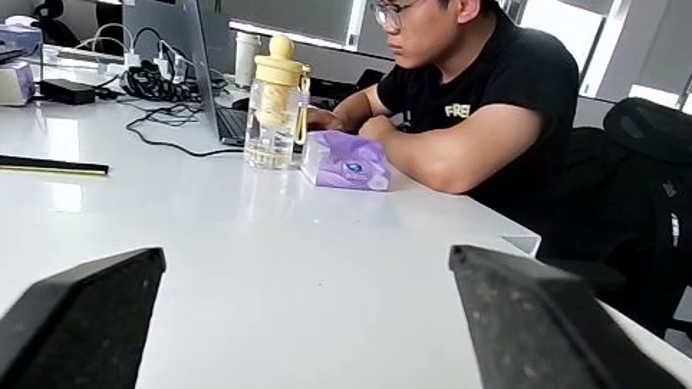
| the purple tissue box at (345,161) depth from viewpoint | 638 mm |
| the purple tissue box at (345,161) span | 127 mm |
